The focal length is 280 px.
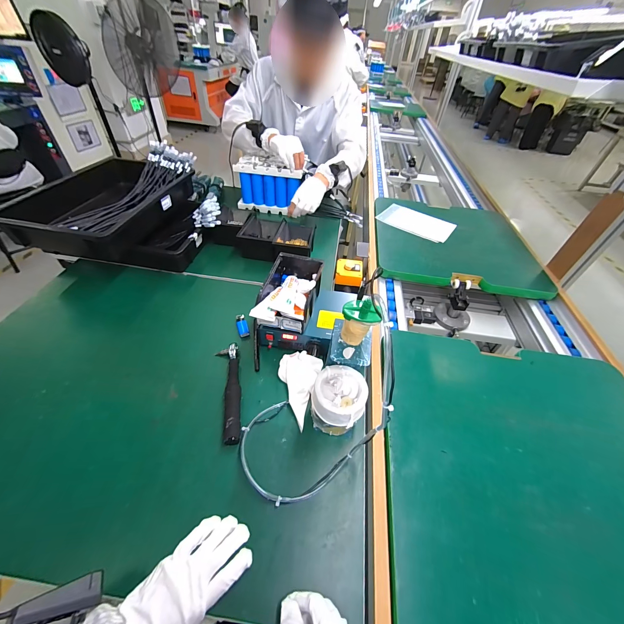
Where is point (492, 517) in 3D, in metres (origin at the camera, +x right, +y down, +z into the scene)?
(0.242, 0.276, 0.369)

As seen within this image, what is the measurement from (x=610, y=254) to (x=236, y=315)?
8.979ft

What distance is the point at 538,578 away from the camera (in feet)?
1.095

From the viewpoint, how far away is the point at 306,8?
82.8cm

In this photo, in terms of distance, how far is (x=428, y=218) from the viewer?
1001 mm

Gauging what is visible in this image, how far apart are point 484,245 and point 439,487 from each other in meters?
0.785

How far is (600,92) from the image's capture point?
21.77 inches

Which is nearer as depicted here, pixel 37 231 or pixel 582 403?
pixel 582 403

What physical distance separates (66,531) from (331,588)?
37.2cm

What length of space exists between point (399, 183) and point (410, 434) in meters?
1.654

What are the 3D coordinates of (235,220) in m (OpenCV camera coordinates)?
(-0.270, -0.325, 0.988)

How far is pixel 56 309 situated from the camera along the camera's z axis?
66.1 centimetres

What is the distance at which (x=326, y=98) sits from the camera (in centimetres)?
105.7

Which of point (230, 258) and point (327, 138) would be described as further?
point (327, 138)

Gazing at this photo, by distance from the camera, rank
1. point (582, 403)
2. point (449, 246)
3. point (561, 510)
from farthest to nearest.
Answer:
point (449, 246) > point (582, 403) > point (561, 510)

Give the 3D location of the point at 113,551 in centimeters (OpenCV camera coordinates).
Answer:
(-26.2, 31.6, 36.9)

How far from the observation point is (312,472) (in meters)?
0.444

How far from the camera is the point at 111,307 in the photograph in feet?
2.243

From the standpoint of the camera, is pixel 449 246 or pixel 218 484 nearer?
pixel 218 484

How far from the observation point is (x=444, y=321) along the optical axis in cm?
78.9

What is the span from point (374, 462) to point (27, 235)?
935 mm

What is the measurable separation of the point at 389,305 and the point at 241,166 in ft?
2.347

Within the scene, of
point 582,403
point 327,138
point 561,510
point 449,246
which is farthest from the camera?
point 327,138
